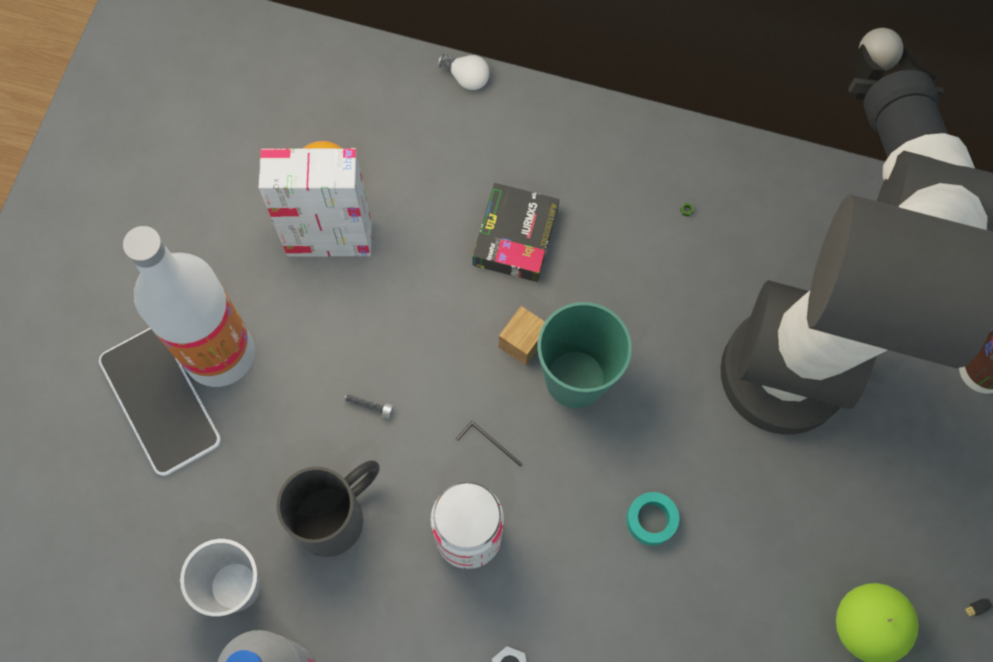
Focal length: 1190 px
Prompt: In terms of distance from the camera, does the spot at pixel (x=494, y=510) exceed the bulb at (x=466, y=70)? Return a boolean.
Response: false

Prompt: What's the distance from my viewpoint to the box at (x=515, y=232)?
Response: around 4.2 feet

Prompt: Estimate how far from the lens the cup at (x=219, y=578) is.
Response: around 3.9 feet

Prompt: Check: the hex key at (x=489, y=438) nearer than 2 feet to camera? Return a boolean.
Response: false

Prompt: How far back from the lens is the spot at pixel (x=819, y=405)?
Response: around 4.0 feet

Prompt: distance the hex key at (x=489, y=438) and the box at (x=515, y=232)
Response: around 0.7 feet

